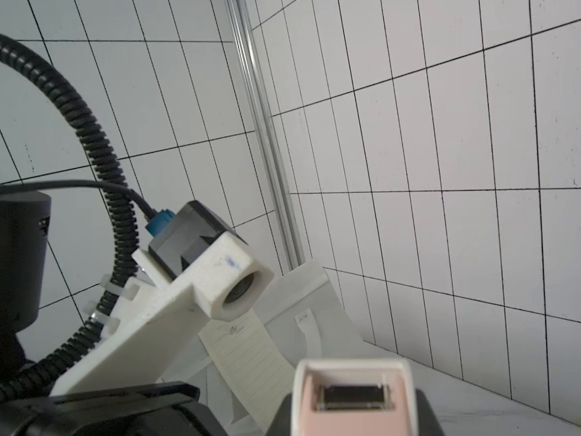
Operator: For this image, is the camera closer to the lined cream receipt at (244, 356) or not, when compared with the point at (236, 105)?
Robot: yes
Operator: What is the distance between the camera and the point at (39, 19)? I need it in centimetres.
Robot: 56.6 cm
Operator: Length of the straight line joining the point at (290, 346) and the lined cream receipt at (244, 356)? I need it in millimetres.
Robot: 60 mm
